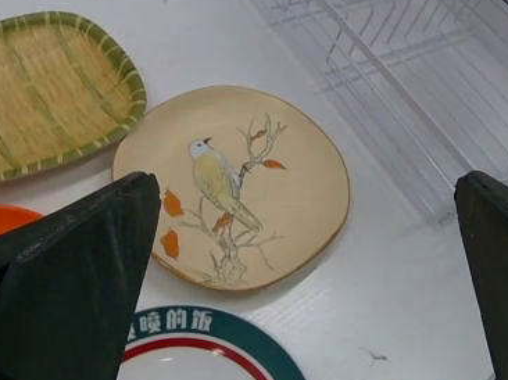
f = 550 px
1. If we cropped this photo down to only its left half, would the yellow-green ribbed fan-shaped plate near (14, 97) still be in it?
yes
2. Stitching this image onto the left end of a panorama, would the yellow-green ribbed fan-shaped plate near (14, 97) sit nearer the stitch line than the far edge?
no
